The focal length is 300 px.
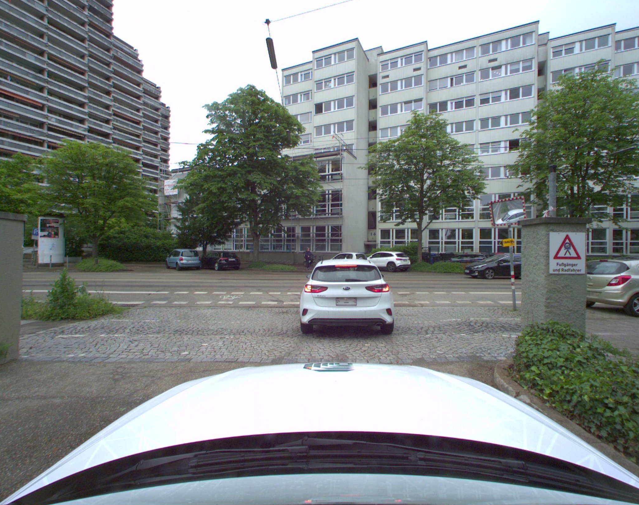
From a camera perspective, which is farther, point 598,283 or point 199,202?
point 199,202

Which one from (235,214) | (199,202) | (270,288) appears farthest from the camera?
(235,214)

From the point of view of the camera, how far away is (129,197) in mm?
24198

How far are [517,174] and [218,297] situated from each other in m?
30.9

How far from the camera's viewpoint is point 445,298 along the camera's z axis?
1025 centimetres

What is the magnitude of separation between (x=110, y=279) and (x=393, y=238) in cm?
2837

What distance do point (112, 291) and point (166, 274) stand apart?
791cm

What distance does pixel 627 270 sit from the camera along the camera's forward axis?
7.72 meters

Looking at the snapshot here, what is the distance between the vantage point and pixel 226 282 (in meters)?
14.2

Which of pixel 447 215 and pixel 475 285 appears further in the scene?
pixel 447 215

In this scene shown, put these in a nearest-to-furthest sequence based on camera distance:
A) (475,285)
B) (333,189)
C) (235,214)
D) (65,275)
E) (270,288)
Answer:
(65,275)
(270,288)
(475,285)
(235,214)
(333,189)

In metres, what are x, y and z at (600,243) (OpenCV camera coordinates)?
(32.36, -1.09, 34.12)

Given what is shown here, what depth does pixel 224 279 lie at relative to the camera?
52.8 feet

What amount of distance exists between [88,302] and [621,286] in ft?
44.1

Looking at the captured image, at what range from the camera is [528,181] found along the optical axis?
92.8 ft

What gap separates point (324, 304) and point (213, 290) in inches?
315

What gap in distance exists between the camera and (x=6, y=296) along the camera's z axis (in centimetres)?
397

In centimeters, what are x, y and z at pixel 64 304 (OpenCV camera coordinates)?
(-595, 119, 712)

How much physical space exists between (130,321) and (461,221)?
34.6 m

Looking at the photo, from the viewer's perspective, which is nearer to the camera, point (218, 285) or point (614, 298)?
point (614, 298)

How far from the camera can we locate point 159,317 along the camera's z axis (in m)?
7.37

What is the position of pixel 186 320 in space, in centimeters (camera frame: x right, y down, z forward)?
(-306, 154, 700)

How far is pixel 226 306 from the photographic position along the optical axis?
30.6 feet
